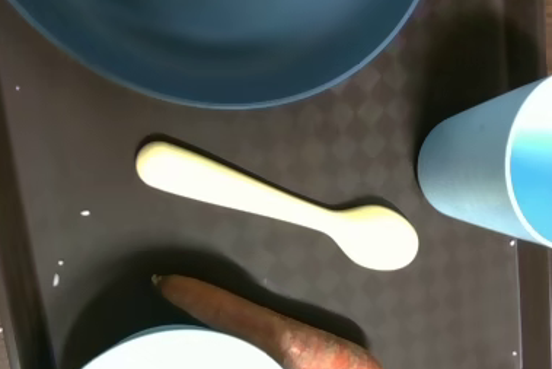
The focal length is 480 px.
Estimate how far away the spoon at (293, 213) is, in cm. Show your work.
Real span ≈ 15.9 cm
Endpoints: (135, 166), (417, 250)
Apparent span = √((417 − 135)² + (250 − 166)²) = 294 px
Distance = focal length × real span / apparent span = 480 × 15.9 / 294 = 26.0 cm
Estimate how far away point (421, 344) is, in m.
0.282
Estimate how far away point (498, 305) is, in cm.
29.3
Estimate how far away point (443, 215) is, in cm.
27.6
